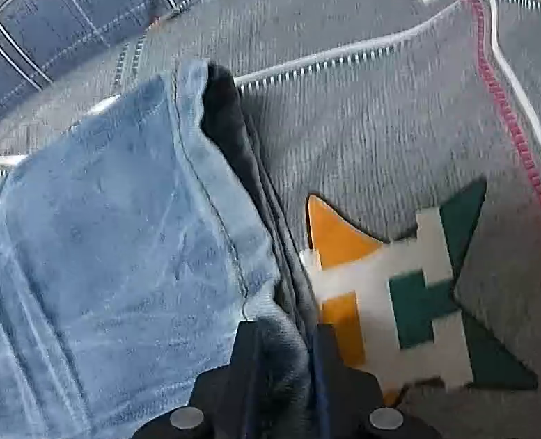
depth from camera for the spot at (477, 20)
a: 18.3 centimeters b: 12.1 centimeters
a
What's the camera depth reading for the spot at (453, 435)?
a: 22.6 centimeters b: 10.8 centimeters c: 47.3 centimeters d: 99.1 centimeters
b
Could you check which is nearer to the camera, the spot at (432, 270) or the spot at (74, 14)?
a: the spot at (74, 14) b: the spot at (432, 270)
b
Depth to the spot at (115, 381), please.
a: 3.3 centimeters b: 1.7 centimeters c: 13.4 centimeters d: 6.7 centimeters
c
